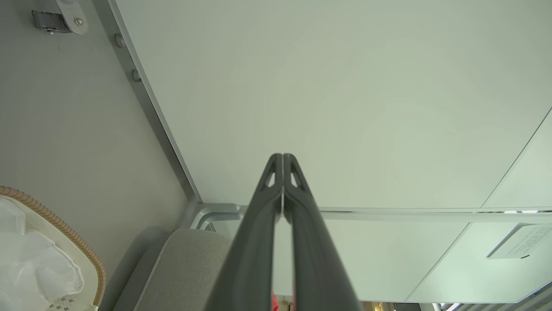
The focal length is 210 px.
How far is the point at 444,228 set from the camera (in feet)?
2.661

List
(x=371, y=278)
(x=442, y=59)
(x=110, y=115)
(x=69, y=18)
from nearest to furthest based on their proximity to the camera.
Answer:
(x=69, y=18) < (x=442, y=59) < (x=110, y=115) < (x=371, y=278)

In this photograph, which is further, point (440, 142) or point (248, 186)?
point (248, 186)

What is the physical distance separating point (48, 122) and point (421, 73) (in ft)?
2.720

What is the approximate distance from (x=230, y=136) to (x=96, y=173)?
0.362 metres

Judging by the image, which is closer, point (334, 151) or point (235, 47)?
point (235, 47)

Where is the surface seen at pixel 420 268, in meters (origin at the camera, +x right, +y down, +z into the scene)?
(0.718, 0.601, 1.008)

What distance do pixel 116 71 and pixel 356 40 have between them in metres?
0.636

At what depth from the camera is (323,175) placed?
2.402 feet

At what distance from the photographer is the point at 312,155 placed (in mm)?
686

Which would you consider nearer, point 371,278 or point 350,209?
point 350,209

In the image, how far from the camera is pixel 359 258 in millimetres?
1002

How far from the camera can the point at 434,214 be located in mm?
777

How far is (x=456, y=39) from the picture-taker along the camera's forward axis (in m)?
0.442

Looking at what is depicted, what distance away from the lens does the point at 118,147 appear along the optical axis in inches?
22.62

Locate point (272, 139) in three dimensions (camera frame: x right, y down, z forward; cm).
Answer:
(-1.2, -2.7, 66.5)

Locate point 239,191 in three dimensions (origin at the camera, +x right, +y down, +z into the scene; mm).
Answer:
(-145, 170, 827)

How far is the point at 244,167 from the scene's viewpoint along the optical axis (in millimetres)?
750

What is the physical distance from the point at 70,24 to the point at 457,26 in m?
0.790

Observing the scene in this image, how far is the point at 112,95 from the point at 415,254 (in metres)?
1.316

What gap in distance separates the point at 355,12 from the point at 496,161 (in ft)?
2.064

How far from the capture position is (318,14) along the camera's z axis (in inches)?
17.76

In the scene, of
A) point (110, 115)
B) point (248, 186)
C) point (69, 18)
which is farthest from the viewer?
point (248, 186)
